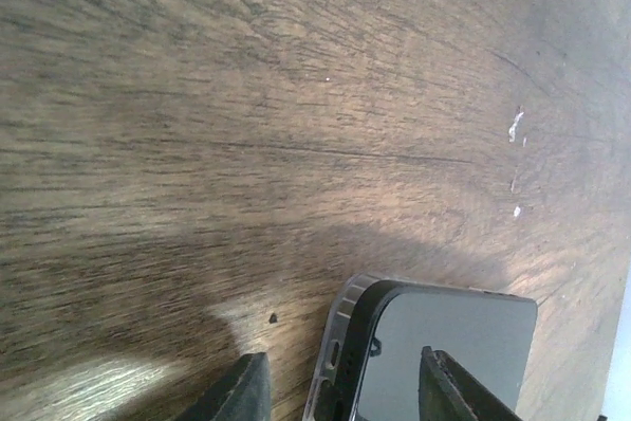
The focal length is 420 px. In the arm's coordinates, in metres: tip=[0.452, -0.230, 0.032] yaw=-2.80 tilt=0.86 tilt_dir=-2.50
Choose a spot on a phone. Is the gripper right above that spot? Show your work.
Phone: pixel (344, 418)
Spot straight below the gripper: (288, 348)
Gap right in the image ≈ 0.005 m
Gap up in the image ≈ -0.017 m
Image right, in the arm's axes = (cos(yaw), sin(yaw)) = (cos(-2.80), sin(-2.80)) = (-0.942, -0.335)
Image up, in the arm's axes = (-sin(yaw), cos(yaw)) = (0.335, -0.942)
Move = gap right * image right + gap up * image up = 0.005 * (-0.942, -0.335) + (-0.017) * (0.335, -0.942) = (-0.010, 0.014) m
New position = tip + move = (0.452, -0.230) + (-0.010, 0.014) = (0.442, -0.216) m
Distance to move = sqrt((-0.010)^2 + 0.014^2) = 0.017 m
Lined up (within 0.02 m)? 0.017 < 0.02, so yes
